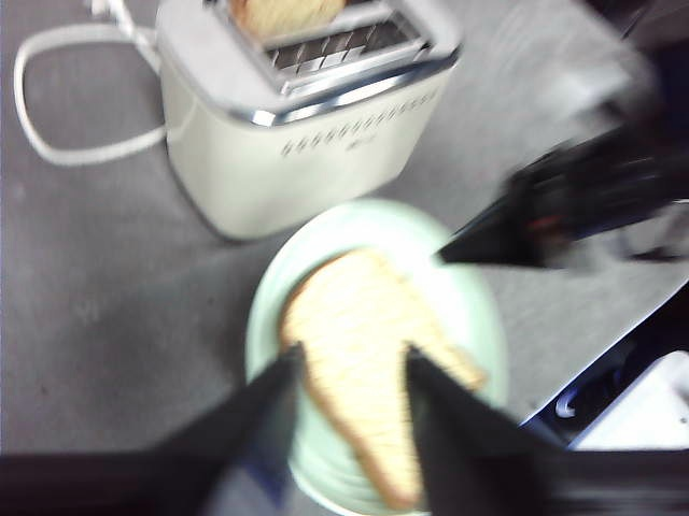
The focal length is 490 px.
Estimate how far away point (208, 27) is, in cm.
37.4
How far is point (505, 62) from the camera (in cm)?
75.3
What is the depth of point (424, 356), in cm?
11.9
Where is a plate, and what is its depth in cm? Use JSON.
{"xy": [452, 312], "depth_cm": 47.3}
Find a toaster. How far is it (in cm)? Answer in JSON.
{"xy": [292, 141], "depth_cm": 37.3}
